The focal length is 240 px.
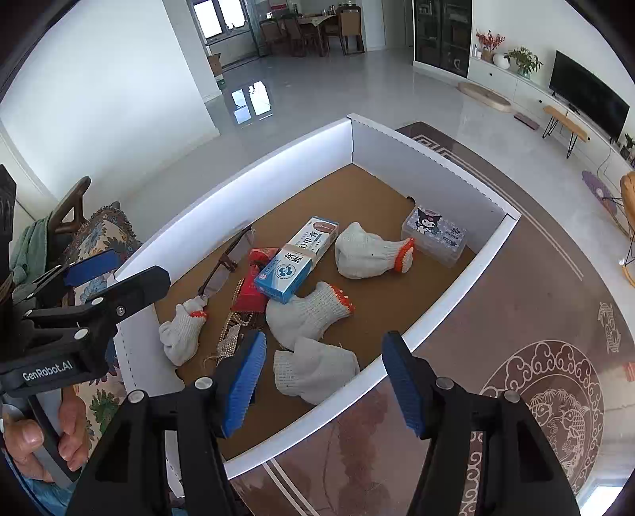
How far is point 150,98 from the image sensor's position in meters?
1.03

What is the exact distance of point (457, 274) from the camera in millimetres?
287

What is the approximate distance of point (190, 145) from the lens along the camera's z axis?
1509mm

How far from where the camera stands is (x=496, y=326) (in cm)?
25.0

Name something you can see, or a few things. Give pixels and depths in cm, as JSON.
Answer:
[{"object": "patterned brown rug", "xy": [516, 318], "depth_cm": 24.8}, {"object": "cartoon label", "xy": [434, 234], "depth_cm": 28.7}]

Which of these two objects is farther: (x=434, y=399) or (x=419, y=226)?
(x=419, y=226)

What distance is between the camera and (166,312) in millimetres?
328

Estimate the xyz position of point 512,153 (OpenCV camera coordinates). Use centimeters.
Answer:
(139.5, -85.9, 120.0)

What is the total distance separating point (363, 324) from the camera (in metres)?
0.28

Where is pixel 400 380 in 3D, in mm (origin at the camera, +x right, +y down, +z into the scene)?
(32, 43, 86)

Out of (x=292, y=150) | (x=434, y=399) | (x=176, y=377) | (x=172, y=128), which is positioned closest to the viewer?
(x=434, y=399)

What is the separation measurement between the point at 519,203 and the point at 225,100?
3018mm

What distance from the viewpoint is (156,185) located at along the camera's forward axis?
1421mm

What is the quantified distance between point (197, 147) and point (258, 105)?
76.3 centimetres

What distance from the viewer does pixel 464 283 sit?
18.9cm

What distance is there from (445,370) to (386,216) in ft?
0.75

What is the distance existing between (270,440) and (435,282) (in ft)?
0.84

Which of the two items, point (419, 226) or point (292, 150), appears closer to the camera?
point (419, 226)
